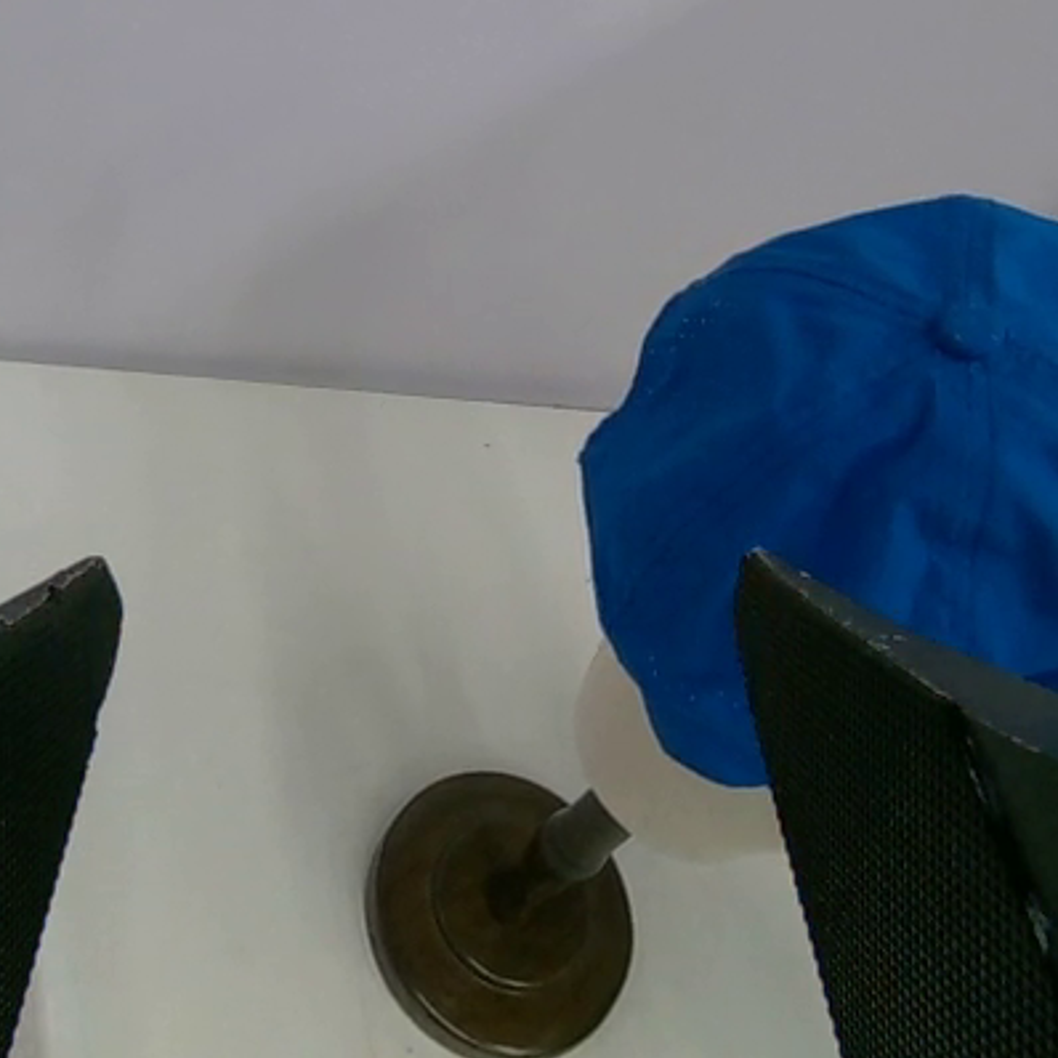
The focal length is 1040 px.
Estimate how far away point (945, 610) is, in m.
0.257
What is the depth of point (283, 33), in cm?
59.7
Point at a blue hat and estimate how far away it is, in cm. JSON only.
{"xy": [934, 471], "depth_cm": 26.1}
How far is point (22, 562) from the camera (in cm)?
63.2
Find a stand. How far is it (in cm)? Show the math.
Position in the image: (506, 921)
Edges: (403, 809), (590, 1034)
Size in the image = √((590 - 403)² + (1034 - 809)²) = 293 px
Physical size ≈ 15.1 cm
Depth = focal length · physical size / size in the image = 1040 · 15.1 / 293 = 53.6 cm
